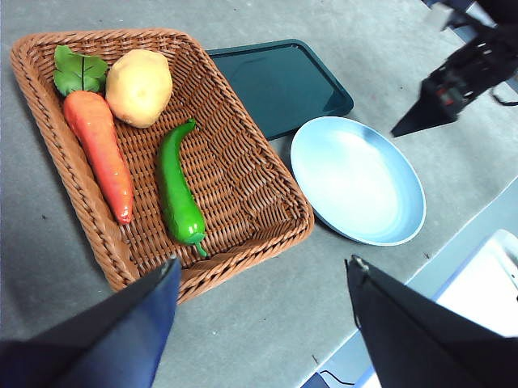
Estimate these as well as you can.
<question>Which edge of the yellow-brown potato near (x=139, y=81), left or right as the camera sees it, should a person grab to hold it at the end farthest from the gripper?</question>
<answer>left</answer>
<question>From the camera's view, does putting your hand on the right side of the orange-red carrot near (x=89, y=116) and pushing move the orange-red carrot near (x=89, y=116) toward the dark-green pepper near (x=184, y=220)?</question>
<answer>no</answer>
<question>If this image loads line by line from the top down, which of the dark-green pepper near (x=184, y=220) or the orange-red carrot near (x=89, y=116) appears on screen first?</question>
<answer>the orange-red carrot</answer>
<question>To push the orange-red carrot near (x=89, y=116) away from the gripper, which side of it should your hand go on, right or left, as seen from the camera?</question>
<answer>right</answer>
